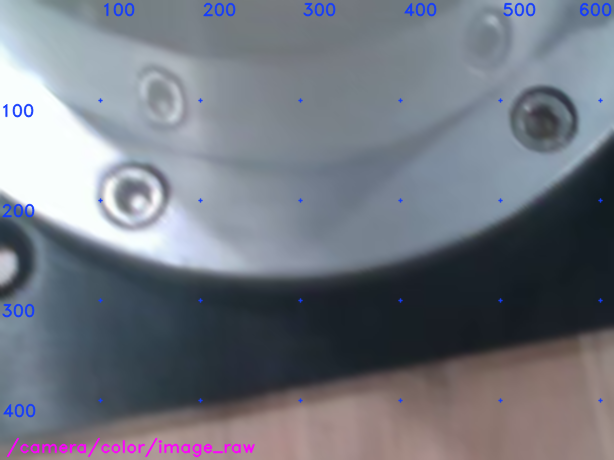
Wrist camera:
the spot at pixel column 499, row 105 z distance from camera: 167 millimeters
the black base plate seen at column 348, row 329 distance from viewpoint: 173 millimeters
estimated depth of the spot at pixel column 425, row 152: 166 millimeters
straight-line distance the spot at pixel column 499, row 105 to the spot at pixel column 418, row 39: 20 millimeters
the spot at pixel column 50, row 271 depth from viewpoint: 177 millimeters
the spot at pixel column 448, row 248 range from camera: 166 millimeters
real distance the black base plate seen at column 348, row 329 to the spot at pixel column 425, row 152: 26 millimeters
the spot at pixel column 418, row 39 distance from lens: 152 millimeters
